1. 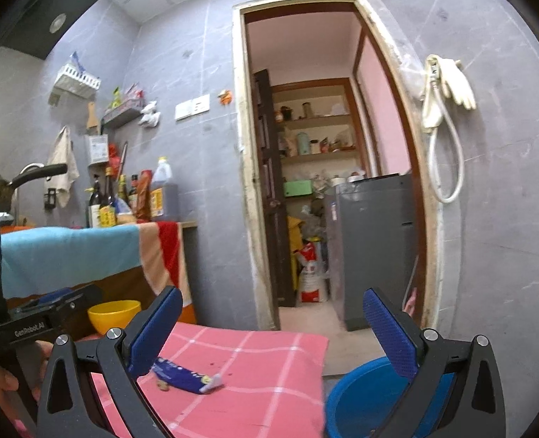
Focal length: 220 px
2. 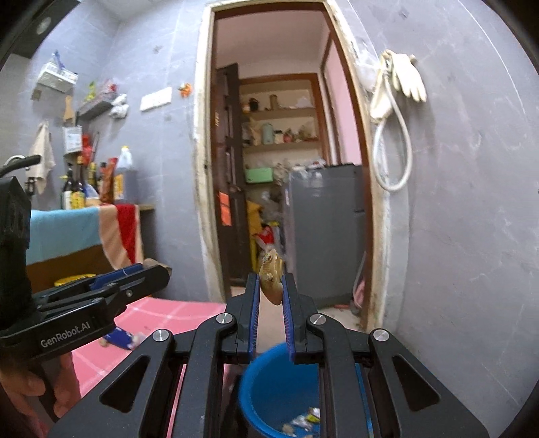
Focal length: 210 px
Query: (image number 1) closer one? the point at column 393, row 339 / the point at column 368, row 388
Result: point at column 393, row 339
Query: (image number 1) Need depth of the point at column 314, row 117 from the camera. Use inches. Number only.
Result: 74.3
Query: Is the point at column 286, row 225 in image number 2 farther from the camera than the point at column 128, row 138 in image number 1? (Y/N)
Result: Y
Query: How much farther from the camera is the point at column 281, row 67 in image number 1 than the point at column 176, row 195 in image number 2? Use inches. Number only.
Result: 43.9
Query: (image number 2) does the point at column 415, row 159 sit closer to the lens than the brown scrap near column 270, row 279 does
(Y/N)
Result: N
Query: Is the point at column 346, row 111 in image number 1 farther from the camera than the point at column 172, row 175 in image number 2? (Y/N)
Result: Y
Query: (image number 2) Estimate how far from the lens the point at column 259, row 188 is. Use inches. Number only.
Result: 72.3
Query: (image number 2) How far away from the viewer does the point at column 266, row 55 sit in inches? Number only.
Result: 65.4
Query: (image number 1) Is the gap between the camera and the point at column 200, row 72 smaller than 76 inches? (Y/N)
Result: Y
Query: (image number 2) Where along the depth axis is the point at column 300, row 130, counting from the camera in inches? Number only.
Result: 77.1
